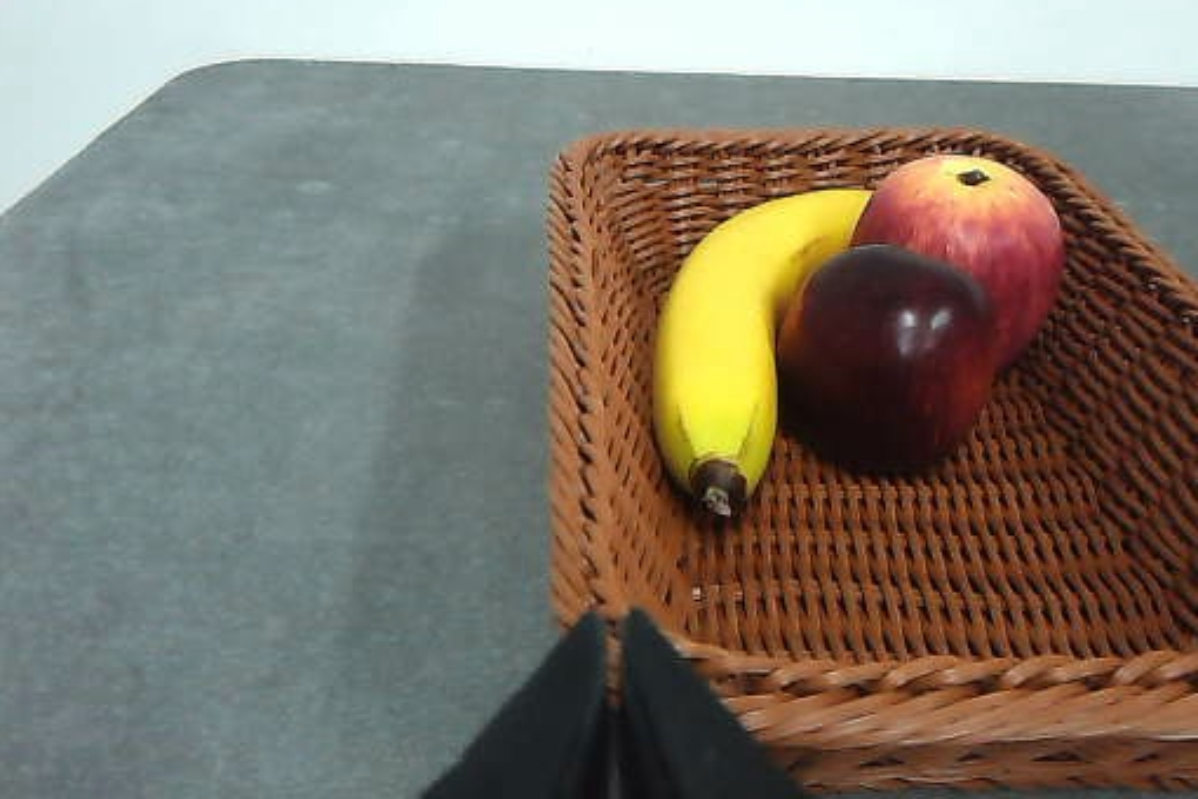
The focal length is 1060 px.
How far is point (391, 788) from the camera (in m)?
0.243
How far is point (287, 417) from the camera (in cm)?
36.7
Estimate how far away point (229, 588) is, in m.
0.296
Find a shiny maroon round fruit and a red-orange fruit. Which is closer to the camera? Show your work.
Shiny maroon round fruit: at (884, 353), depth ≈ 30.2 cm
Red-orange fruit: at (971, 222), depth ≈ 34.0 cm
Depths: 30.2 < 34.0
Closer: shiny maroon round fruit
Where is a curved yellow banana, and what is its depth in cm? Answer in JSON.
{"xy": [727, 346], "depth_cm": 31.3}
